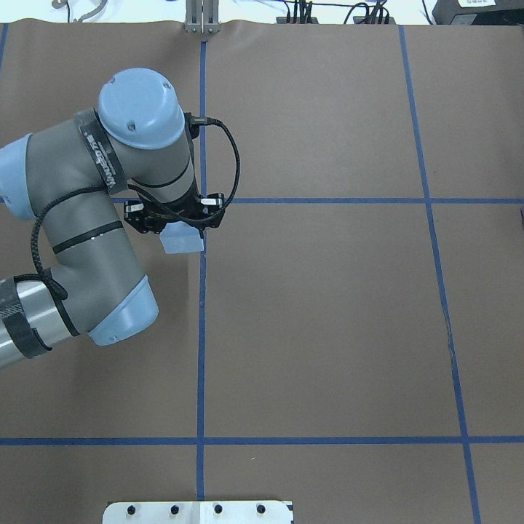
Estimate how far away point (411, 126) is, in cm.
95.9
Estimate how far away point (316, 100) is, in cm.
97.8
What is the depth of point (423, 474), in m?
0.743
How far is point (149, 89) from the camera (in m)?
0.473
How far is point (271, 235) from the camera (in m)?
0.879
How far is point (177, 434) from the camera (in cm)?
76.2
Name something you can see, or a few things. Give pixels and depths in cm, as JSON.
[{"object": "aluminium frame post", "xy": [201, 16], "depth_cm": 99.2}]
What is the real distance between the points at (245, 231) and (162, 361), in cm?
26.1
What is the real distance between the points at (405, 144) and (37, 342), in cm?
75.1
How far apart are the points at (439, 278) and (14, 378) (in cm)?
70.5
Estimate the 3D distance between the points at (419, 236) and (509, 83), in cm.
39.3
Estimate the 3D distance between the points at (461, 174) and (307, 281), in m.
0.360
